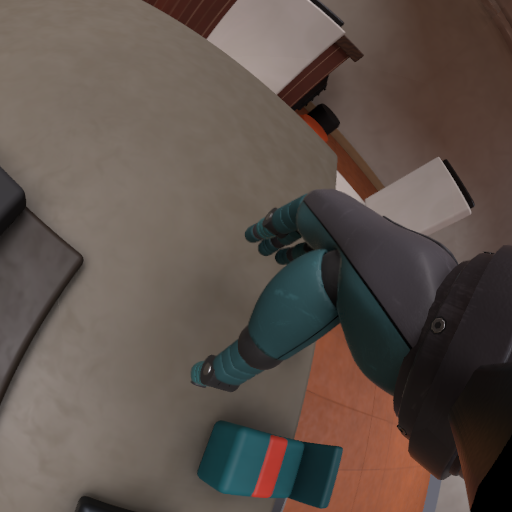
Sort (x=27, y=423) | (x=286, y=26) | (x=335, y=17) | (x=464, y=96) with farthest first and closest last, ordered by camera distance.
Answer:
1. (x=464, y=96)
2. (x=286, y=26)
3. (x=335, y=17)
4. (x=27, y=423)

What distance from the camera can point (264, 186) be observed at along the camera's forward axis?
0.436 m

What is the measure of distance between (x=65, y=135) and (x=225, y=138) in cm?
27.2

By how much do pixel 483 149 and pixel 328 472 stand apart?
175.43 inches

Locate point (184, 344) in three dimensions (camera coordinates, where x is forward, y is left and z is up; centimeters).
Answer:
(24.5, 7.4, -9.1)

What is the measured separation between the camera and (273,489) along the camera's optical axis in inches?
6.81

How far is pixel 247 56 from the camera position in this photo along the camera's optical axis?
1.048m

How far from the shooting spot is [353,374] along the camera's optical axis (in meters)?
1.588

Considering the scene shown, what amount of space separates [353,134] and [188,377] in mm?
3813

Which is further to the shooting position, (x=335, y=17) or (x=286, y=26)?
(x=286, y=26)

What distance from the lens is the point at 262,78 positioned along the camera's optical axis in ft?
3.703

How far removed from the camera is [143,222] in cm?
26.6

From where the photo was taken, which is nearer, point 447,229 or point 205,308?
point 205,308

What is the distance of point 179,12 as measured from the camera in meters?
1.231

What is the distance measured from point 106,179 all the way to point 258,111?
43.5cm

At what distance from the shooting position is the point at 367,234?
0.074 metres

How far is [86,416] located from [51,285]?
118 millimetres

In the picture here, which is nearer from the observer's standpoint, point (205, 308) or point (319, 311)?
point (319, 311)

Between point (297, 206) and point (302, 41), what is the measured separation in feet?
4.289

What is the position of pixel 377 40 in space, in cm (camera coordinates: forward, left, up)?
(209.4, -151.0, 267.9)

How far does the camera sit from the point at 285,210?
5.82 inches

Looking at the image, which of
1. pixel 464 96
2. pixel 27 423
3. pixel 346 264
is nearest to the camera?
pixel 346 264

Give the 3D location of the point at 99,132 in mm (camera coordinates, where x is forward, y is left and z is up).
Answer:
(263, 206, 162)
